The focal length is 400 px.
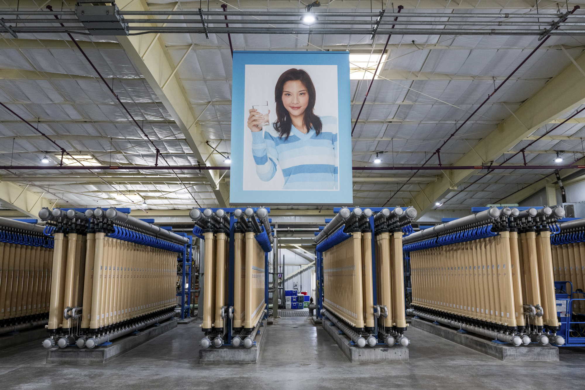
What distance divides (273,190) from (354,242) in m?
2.23

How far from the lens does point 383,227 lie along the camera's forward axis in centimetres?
935

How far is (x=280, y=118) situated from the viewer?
8.58 meters

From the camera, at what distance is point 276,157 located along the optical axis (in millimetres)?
8352

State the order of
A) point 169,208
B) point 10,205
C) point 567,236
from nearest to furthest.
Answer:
1. point 567,236
2. point 10,205
3. point 169,208

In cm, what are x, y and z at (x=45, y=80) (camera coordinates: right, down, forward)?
(-792, -366, 1291)

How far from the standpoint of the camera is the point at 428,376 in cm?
723

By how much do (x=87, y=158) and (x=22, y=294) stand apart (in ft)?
33.2

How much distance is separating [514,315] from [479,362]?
52.6 inches

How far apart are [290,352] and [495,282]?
16.4 feet

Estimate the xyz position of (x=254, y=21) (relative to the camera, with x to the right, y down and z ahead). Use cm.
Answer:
(-80, -369, 856)

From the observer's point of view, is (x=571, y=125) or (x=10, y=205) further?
(x=10, y=205)

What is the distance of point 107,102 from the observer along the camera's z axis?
14.2 metres

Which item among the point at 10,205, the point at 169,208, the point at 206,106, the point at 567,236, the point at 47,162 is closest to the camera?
the point at 567,236

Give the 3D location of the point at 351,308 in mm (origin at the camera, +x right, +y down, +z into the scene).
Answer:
(1394, 2678, 9469)

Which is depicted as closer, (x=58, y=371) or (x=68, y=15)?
(x=58, y=371)

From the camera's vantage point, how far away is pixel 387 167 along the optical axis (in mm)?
19297

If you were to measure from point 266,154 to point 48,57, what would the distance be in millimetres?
7897

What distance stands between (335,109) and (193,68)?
581 centimetres

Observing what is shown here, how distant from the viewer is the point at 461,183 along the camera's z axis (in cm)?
2119

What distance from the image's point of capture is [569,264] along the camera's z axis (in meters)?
11.4

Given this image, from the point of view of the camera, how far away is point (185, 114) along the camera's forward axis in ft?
45.9
